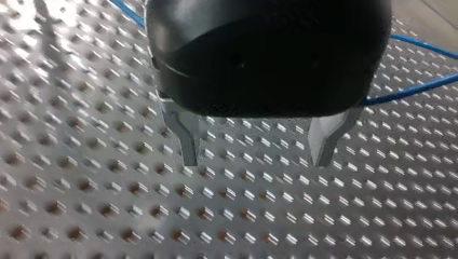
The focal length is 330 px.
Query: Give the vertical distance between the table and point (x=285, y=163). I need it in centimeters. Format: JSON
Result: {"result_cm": 0.0}
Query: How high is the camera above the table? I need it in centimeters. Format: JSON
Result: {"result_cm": 20.3}
